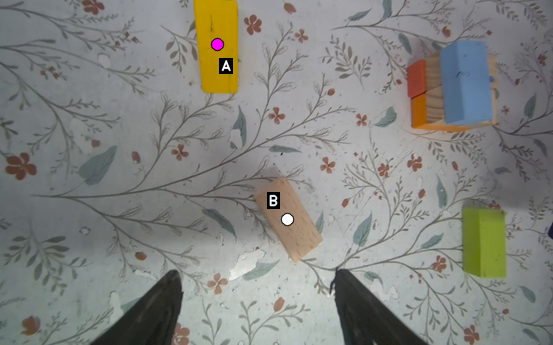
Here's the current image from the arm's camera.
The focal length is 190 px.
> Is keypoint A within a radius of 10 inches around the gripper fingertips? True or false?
True
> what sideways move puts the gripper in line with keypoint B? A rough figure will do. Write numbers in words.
One inch to the right
